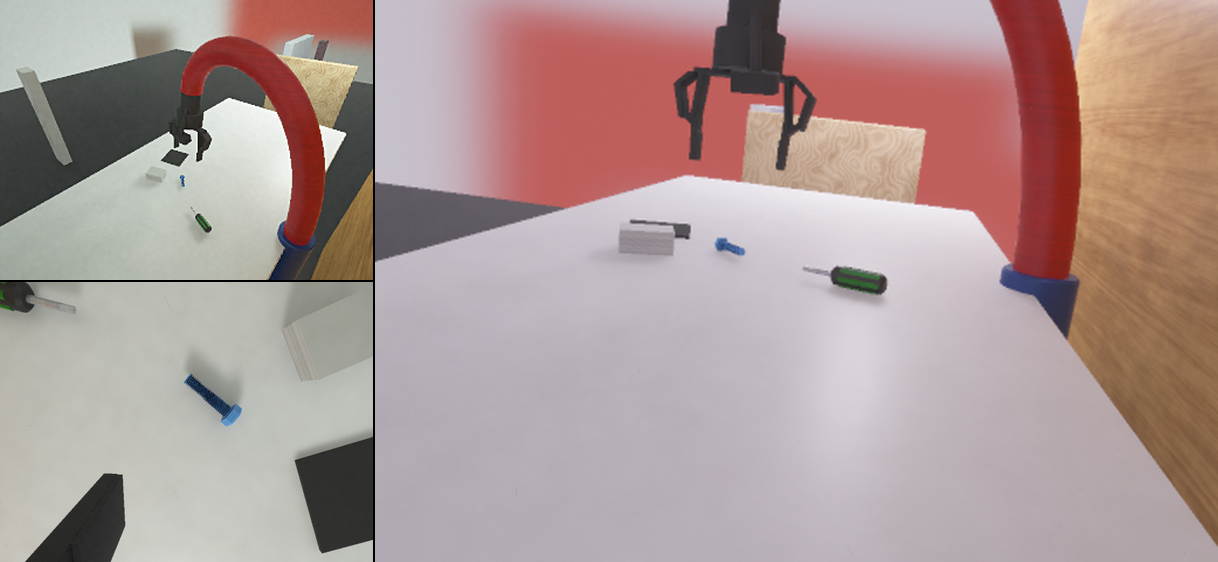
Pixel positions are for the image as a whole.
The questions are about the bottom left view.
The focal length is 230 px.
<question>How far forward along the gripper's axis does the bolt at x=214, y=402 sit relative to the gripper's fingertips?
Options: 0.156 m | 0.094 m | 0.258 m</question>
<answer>0.094 m</answer>
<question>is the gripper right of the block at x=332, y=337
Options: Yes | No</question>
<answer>No</answer>
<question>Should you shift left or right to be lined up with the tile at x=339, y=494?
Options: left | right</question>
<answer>right</answer>
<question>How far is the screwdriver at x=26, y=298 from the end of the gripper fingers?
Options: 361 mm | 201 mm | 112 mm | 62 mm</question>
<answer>201 mm</answer>
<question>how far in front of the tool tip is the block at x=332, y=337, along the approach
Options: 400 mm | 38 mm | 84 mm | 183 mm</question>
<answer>84 mm</answer>
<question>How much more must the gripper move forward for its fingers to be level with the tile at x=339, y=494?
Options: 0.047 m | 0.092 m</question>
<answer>0.092 m</answer>
